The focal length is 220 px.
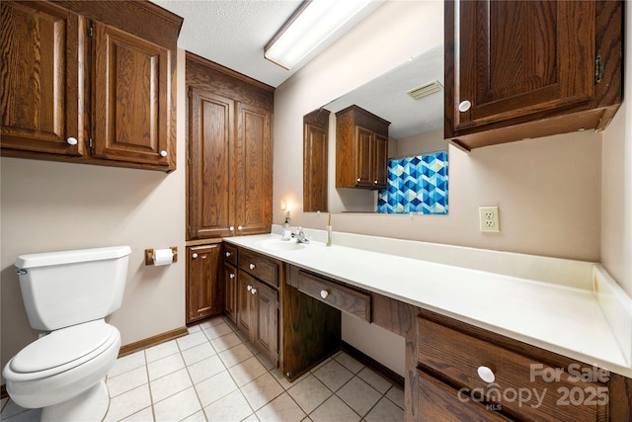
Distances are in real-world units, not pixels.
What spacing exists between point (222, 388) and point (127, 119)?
179 cm

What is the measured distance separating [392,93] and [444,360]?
4.65 feet

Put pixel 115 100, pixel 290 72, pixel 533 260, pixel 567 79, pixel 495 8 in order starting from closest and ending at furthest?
pixel 567 79 < pixel 495 8 < pixel 533 260 < pixel 115 100 < pixel 290 72

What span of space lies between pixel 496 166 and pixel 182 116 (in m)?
2.25

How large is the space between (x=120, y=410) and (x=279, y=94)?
2.66 meters

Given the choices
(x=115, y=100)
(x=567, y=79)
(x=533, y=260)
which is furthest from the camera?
(x=115, y=100)

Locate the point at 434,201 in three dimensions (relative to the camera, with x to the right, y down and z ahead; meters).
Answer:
(0.66, -0.05, 1.23)

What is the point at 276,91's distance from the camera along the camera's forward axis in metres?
2.42

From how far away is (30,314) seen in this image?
1234mm

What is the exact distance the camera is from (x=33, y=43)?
1.18 meters

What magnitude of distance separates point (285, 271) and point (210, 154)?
138 cm

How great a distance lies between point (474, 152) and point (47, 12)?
7.83 feet

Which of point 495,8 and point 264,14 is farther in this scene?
point 264,14

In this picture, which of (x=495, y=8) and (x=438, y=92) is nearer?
(x=495, y=8)

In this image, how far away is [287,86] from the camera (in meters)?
2.24

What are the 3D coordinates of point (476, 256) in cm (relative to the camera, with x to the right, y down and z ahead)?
(75, 21, 104)

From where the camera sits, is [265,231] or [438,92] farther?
[265,231]

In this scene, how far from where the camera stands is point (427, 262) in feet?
3.91

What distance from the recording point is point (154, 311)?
1.78m

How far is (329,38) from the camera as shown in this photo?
1.65 m

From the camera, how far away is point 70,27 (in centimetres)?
127

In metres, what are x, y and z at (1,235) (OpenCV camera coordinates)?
(-1.81, 0.14, 1.28)

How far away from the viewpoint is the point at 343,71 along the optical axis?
65.9 inches
